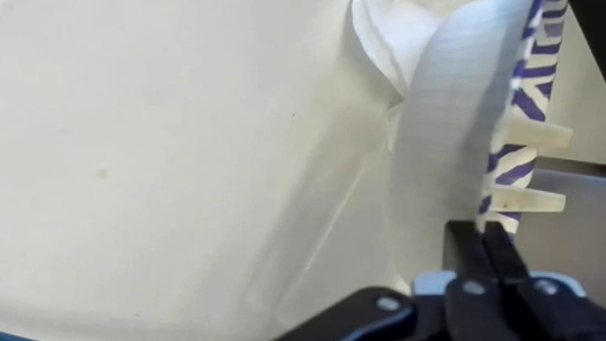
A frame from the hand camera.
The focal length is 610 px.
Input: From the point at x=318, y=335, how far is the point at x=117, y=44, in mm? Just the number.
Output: 198
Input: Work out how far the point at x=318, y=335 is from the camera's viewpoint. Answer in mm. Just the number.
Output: 109
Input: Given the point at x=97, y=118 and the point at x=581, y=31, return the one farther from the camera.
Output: point at x=581, y=31
